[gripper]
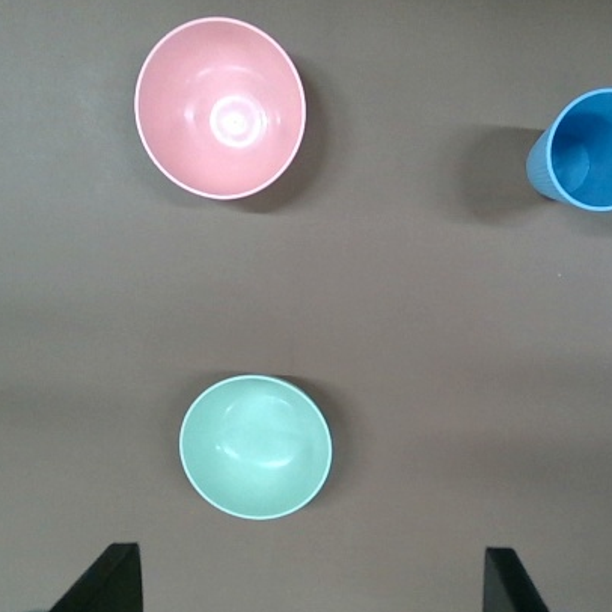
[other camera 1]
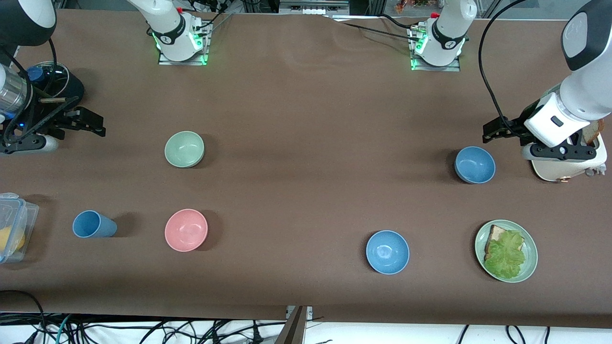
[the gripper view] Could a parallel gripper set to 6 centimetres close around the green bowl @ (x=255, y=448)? No.
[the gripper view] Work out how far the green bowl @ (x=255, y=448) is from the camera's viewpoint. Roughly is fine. The green bowl @ (x=255, y=448) sits about 56 centimetres away.
